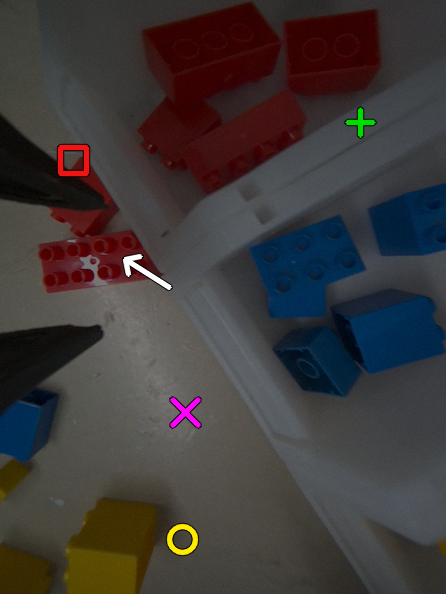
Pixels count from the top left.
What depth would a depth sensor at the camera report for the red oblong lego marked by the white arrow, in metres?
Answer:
0.154 m
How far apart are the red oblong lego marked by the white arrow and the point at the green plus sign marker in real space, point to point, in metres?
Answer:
0.131 m
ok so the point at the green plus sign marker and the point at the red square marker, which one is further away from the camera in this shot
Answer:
The point at the red square marker
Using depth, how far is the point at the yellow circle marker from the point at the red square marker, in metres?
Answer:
0.276 m
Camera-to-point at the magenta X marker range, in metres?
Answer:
0.185 m
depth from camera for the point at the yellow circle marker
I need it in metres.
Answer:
0.198 m
